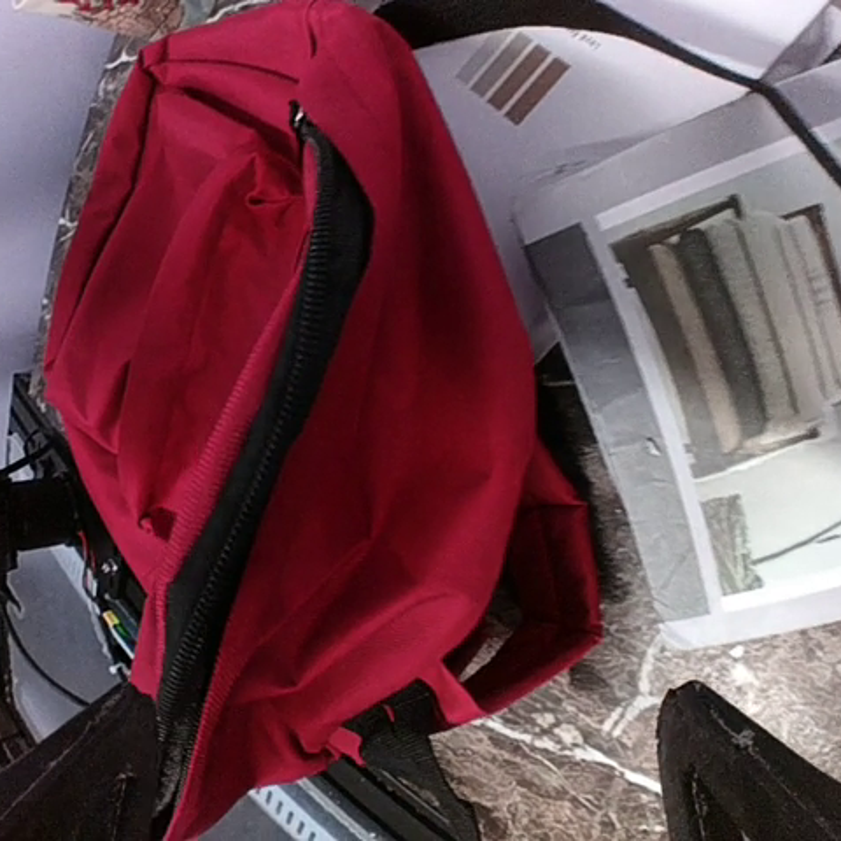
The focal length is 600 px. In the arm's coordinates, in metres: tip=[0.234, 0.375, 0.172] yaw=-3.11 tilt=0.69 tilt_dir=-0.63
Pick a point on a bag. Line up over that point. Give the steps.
Bag: pixel (288, 367)
Where the gripper would land: (628, 536)
Error right in the picture ≈ -0.030 m
Error up in the picture ≈ 0.061 m
Picture right, in the arm's axes = (cos(yaw), sin(yaw)) = (cos(-3.11), sin(-3.11)) = (-1.000, -0.032)
Picture up, in the arm's axes = (-sin(yaw), cos(yaw)) = (0.032, -1.000)
Move = error right × picture right + error up × picture up = -0.030 × (-1.000, -0.032) + 0.061 × (0.032, -1.000) = (0.032, -0.060) m
New position = tip + move = (0.234, 0.375) + (0.032, -0.060) = (0.266, 0.315) m
Length of the move = √(0.032² + (-0.060)²) = 0.068 m
Lined up before moving (within 0.02 m)? 0.068 ≥ 0.02, so no
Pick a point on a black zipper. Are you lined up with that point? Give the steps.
Black zipper: pixel (205, 586)
Where the gripper would land: (628, 536)
Error right in the picture ≈ -0.042 m
Error up in the picture ≈ 0.018 m (measured in the arm's xy plane; from this camera angle, the point appears below the landing spot)
Picture right, in the arm's axes = (cos(yaw), sin(yaw)) = (cos(-3.11), sin(-3.11)) = (-1.000, -0.032)
Picture up, in the arm's axes = (-sin(yaw), cos(yaw)) = (0.032, -1.000)
Move = error right × picture right + error up × picture up = -0.042 × (-1.000, -0.032) + 0.018 × (0.032, -1.000) = (0.043, -0.017) m
New position = tip + move = (0.234, 0.375) + (0.043, -0.017) = (0.277, 0.358) m
Length of the move = √(0.043² + (-0.017)²) = 0.046 m
Lined up (within 0.02 m)? 0.046 ≥ 0.02, so no
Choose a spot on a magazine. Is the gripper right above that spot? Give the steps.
Magazine: pixel (785, 410)
Where the gripper would land: (628, 536)
Error right in the picture ≈ 0.060 m
Error up in the picture ≈ 0.051 m
Picture right, in the arm's axes = (cos(yaw), sin(yaw)) = (cos(-3.11), sin(-3.11)) = (-1.000, -0.032)
Picture up, in the arm's axes = (-sin(yaw), cos(yaw)) = (0.032, -1.000)
Move = error right × picture right + error up × picture up = 0.060 × (-1.000, -0.032) + 0.051 × (0.032, -1.000) = (-0.058, -0.053) m
New position = tip + move = (0.234, 0.375) + (-0.058, -0.053) = (0.176, 0.322) m
Length of the move = √((-0.058)² + (-0.053)²) = 0.079 m
Lined up (within 0.02 m)? 0.079 ≥ 0.02, so no
